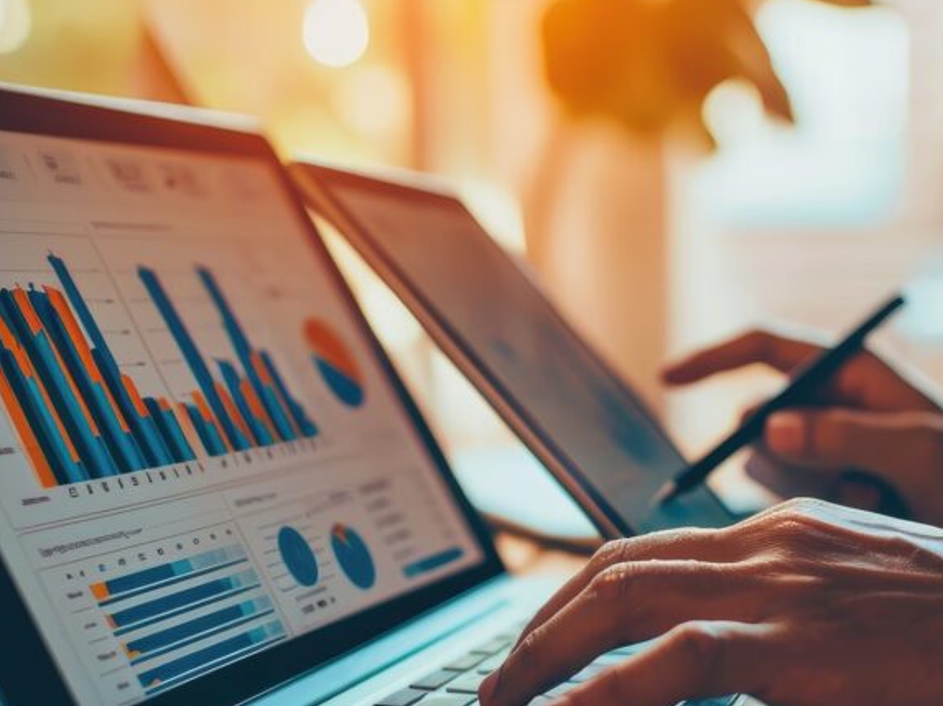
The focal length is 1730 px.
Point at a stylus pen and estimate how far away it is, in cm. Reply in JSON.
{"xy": [779, 402], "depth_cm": 62.6}
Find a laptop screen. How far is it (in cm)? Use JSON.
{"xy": [142, 394], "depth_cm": 44.5}
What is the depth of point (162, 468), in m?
0.44
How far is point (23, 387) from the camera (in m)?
0.41
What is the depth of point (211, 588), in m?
0.43
